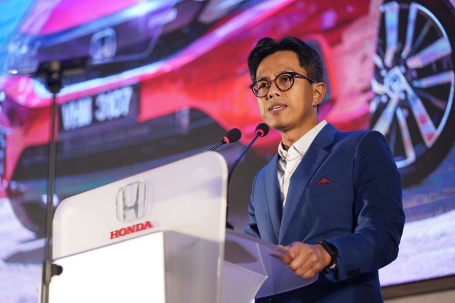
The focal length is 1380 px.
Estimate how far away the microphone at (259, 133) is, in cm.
320.0
